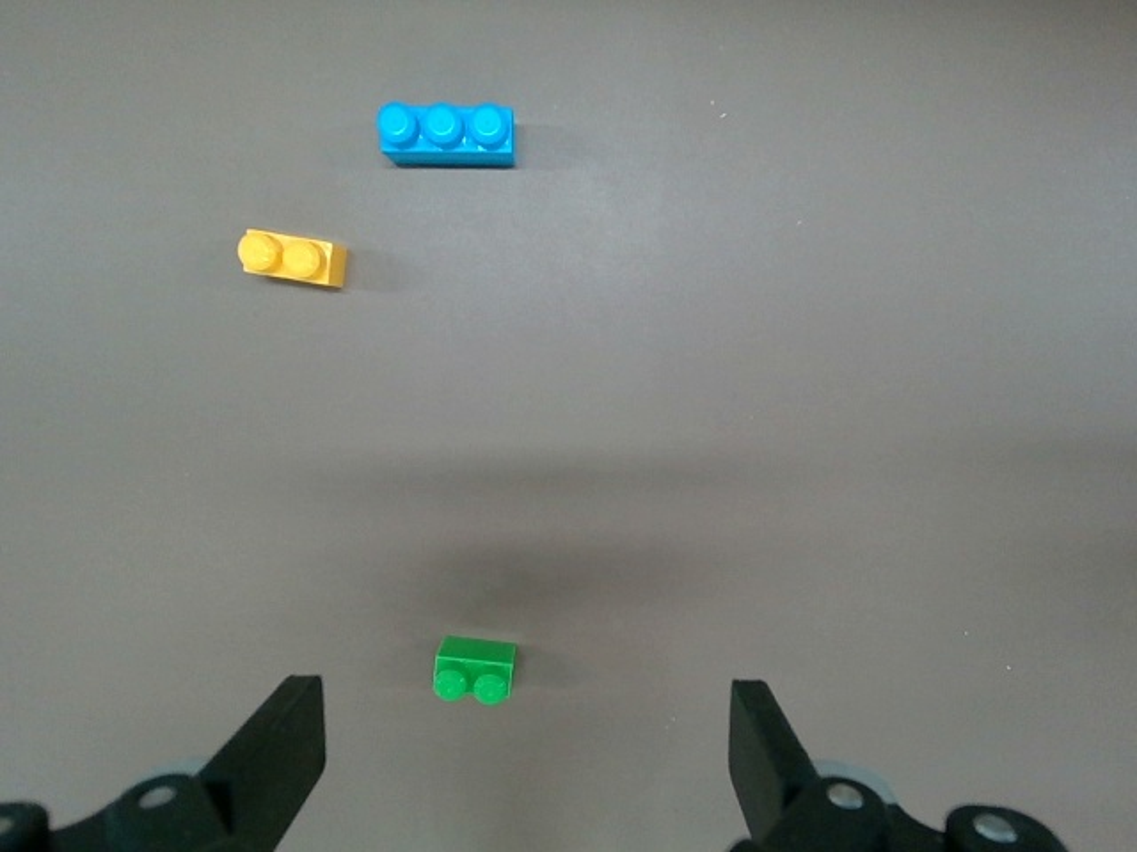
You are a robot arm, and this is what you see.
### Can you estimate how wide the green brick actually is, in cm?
4.3

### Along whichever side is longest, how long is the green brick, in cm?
6.2

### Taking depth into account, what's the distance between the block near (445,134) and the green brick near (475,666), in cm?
40.6

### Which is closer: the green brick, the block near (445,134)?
block

